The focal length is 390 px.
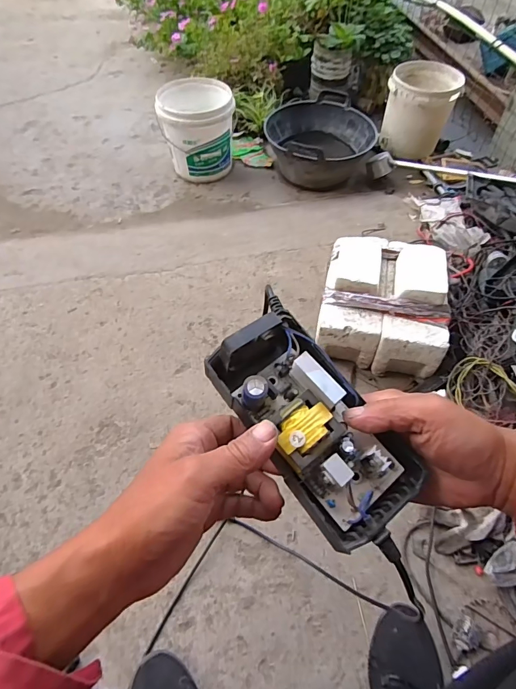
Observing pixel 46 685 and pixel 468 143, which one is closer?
pixel 46 685

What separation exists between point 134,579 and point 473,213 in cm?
117.1

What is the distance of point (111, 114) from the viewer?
1.601 meters

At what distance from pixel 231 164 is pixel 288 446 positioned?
1.312 m

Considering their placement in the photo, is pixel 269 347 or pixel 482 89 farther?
pixel 482 89

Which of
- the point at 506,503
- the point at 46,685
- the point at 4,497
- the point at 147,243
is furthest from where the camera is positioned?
the point at 147,243

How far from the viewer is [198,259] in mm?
1100

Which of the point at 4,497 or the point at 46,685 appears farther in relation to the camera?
the point at 4,497

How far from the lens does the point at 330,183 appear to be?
53.07 inches

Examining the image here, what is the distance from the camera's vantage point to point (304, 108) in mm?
1384

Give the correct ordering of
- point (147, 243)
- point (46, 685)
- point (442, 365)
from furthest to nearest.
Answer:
point (147, 243)
point (442, 365)
point (46, 685)

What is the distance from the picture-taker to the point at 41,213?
1.277m

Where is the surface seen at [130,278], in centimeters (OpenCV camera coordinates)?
(-34.2, -17.7, 104.7)

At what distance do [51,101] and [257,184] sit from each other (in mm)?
1054

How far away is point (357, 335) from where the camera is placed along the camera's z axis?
784 millimetres

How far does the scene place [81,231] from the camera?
1.221 meters

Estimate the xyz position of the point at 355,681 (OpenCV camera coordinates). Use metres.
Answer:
(0.139, 0.479, 0.556)

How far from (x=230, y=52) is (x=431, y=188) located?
0.948m

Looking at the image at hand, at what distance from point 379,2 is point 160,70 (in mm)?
959

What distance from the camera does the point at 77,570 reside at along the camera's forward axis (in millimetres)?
202

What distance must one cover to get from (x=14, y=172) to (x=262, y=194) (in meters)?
0.884

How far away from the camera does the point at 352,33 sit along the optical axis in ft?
4.619

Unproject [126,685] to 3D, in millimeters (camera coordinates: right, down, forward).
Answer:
(-184, 477, 548)
